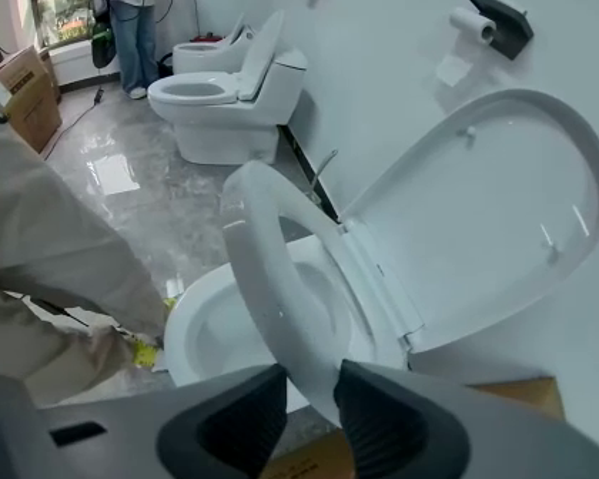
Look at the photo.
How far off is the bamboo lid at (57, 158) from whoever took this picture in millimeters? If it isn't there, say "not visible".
not visible
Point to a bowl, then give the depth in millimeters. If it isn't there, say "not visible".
(196, 318), 405mm
